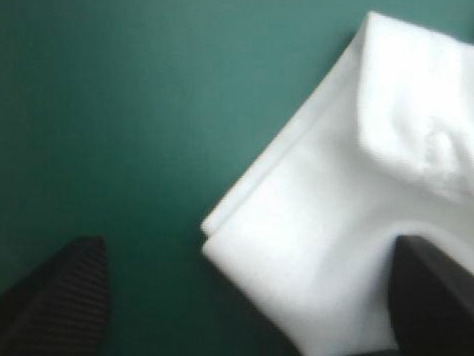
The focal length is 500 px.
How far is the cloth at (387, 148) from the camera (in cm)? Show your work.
Actual size ≈ 7.9 cm
Opposite edges: (387, 17), (387, 347)
Size in the image = 347 - 17 = 330 px
Distance = focal length * actual size / size in the image = 500 * 7.9 / 330 = 12.0 cm
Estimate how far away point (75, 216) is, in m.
0.13
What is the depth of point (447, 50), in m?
0.11
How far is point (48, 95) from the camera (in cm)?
13.2
